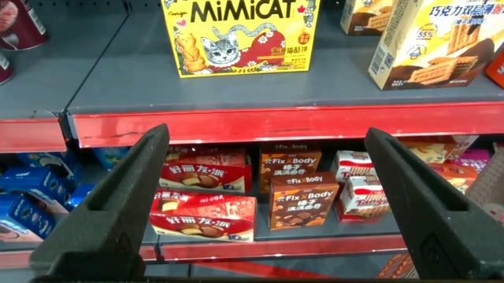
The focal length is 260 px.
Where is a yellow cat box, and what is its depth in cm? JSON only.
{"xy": [237, 36], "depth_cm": 32.0}
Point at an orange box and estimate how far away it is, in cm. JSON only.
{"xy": [461, 175], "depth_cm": 61.8}
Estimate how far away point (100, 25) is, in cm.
46.3
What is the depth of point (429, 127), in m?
0.350
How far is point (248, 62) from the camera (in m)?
0.350
